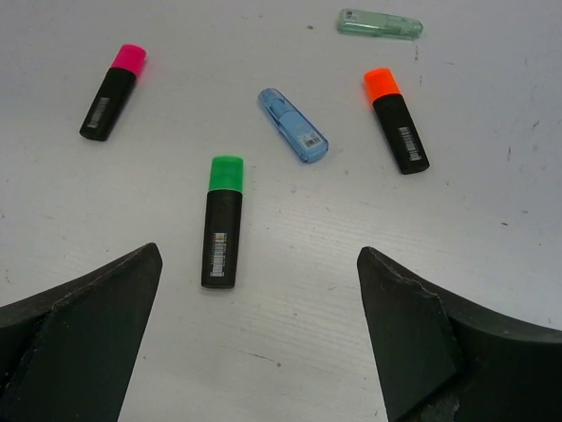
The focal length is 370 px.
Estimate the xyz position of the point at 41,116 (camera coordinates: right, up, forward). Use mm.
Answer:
(-223, 88, 339)

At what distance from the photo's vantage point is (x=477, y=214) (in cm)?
29.1

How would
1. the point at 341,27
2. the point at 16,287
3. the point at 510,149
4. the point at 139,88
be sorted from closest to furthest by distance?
the point at 16,287, the point at 510,149, the point at 139,88, the point at 341,27

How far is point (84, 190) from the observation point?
0.303m

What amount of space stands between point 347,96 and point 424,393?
0.982 ft

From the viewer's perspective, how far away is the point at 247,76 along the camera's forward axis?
0.358 meters

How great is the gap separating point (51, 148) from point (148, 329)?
18.9 centimetres

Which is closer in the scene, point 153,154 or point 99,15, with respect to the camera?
point 153,154

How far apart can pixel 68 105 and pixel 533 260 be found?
415 millimetres

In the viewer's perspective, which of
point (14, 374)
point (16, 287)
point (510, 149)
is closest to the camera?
point (14, 374)

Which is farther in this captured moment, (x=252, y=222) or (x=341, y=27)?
(x=341, y=27)

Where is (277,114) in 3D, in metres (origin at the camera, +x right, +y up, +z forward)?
(-0.003, 0.084, 0.324)

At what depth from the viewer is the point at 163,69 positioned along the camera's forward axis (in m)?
0.363

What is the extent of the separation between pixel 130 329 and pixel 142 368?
0.144 metres

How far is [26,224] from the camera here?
11.39 inches

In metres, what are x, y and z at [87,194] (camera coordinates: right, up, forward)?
(-0.159, 0.014, 0.301)

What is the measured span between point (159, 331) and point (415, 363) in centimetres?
20.3

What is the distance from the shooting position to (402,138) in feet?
1.010

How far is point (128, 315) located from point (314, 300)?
16.3cm

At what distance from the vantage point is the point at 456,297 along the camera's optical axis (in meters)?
0.096

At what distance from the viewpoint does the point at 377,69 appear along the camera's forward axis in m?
0.340

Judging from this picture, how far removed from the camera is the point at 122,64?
0.346 metres

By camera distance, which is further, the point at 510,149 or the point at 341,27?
the point at 341,27
